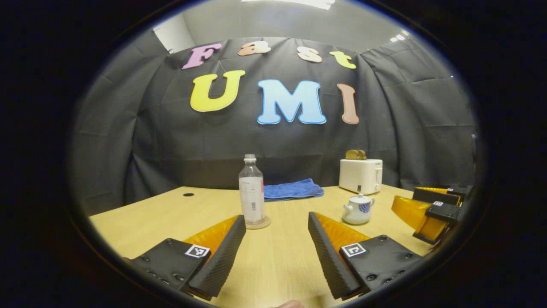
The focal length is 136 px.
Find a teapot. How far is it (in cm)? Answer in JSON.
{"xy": [358, 209], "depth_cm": 27.6}
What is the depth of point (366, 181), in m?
0.50
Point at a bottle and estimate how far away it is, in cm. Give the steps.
Location: (251, 193)
Endpoints: (240, 193), (263, 189)
Apparent span = √((263 - 240)² + (193 - 189)²) = 23 px
True span ≈ 6.2 cm
Depth = focal length · true span / apparent span = 136 · 6.2 / 23 = 36.7 cm
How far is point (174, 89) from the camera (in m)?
0.67
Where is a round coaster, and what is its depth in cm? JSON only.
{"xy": [258, 226], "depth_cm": 33.3}
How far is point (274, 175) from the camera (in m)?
0.73
